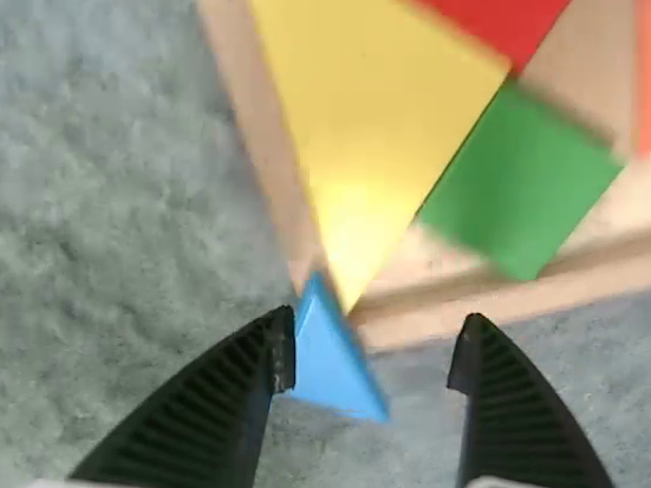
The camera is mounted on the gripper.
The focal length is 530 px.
**From where this photo was taken, how far away is the spot at pixel (x=164, y=462)?**
3.2 inches

**depth from camera for the wooden tray at (x=253, y=123)**
4.8 inches

**What is the depth value of the spot at pixel (x=301, y=194)?**
5.1 inches

**Figure out the depth difference between the spot at pixel (x=627, y=422) and the closer blue triangle at (x=331, y=362)**
1.0 inches

**Find the distance between the spot at pixel (x=290, y=80) and the camera.**
4.7 inches

